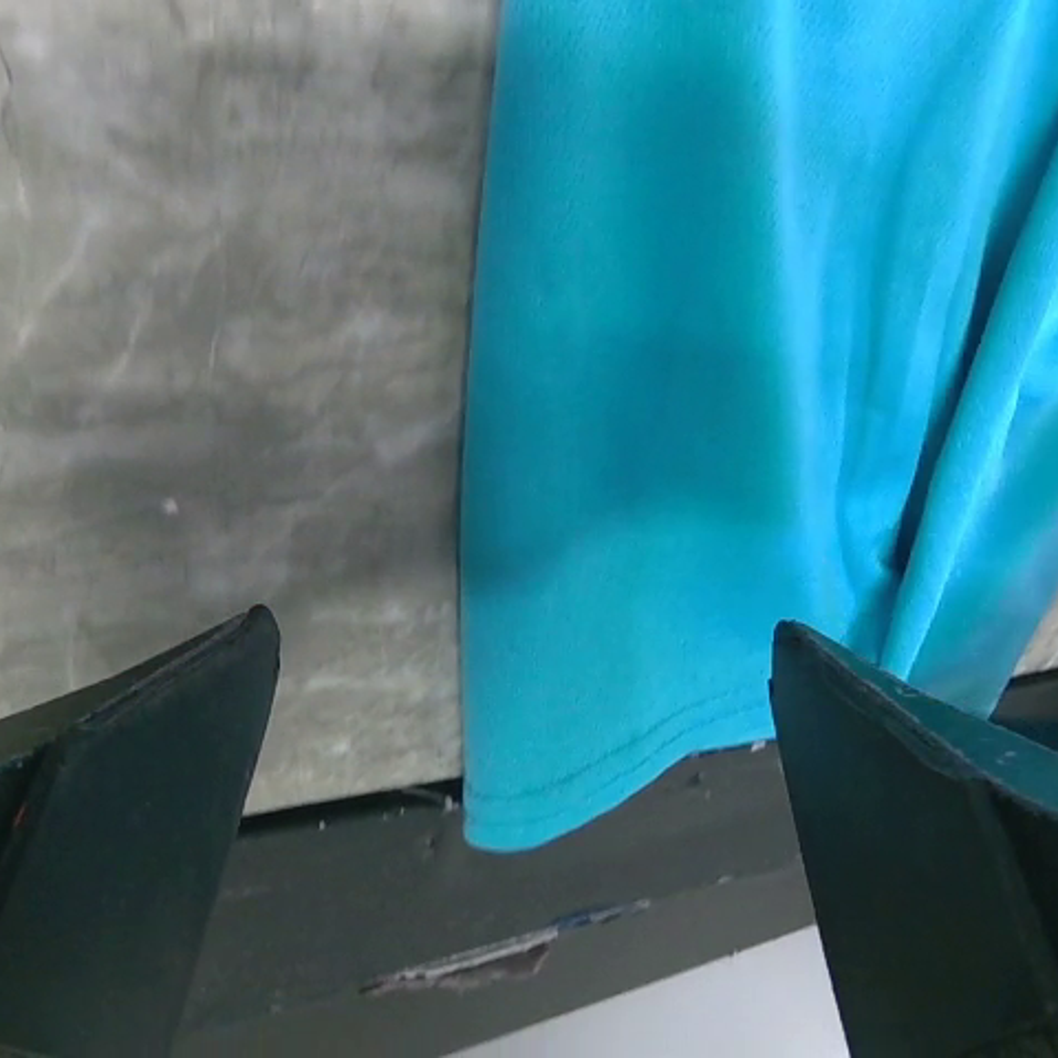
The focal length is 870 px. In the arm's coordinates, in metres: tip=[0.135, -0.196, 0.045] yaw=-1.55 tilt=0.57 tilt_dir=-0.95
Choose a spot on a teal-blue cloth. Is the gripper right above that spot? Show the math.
Teal-blue cloth: at (838, 270)
Where the gripper would land: (440, 530)
Gap right in the image ≈ 0.089 m
Gap up in the image ≈ 0.044 m
Image right, in the arm's axes = (cos(yaw), sin(yaw)) = (cos(-1.55), sin(-1.55)) = (0.021, -1.000)
Image up, in the arm's axes = (-sin(yaw), cos(yaw)) = (1.000, 0.021)
Move = gap right * image right + gap up * image up = 0.089 * (0.021, -1.000) + 0.044 * (1.000, 0.021) = (0.046, -0.088) m
Target = tip + move = (0.135, -0.196) + (0.046, -0.088) = (0.181, -0.284) m
Length of the move = sqrt(0.046^2 + (-0.088)^2) = 0.099 m
Lined up (within 0.02 m)? 0.099 >= 0.02, so no
